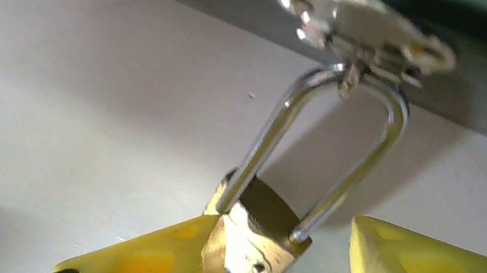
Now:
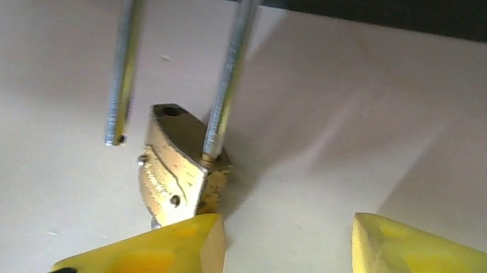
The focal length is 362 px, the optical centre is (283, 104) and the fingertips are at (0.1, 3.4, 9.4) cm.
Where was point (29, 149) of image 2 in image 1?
[103, 160]
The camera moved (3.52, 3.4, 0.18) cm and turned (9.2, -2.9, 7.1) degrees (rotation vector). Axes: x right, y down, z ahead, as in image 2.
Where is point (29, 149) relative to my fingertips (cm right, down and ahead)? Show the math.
Match in image 1: (103, 160)
Lens distortion: small
With the camera's turn undone = (103, 160) rotated by (-9.2, 2.9, -7.1) degrees = (130, 241)
Parallax in x = 130 − 29 = 101 px
Pixels from centre = 130 − 283 = -153 px
Depth = (focal length × move right − pixels from centre × move ahead) / parallax = (362 × 3.52 − (-153) × 0.18) / 101 = (1274.24 − (-27.54)) / 101 = 1301.78 / 101 = 12.9 cm
Right of the camera = (x − centre x) × depth / focal length = (29 − 283) × 12.9 / 362 = -9.1 cm
Down from the camera = (y − centre y) × depth / focal length = (149 − 104) × 12.9 / 362 = 1.6 cm
Offset = (right, down, depth) − fingertips = (-9.1, 1.6, 12.9) − (0.1, 3.4, 9.4) = (-9.2, -1.8, 3.5) cm
Between the fingers? no
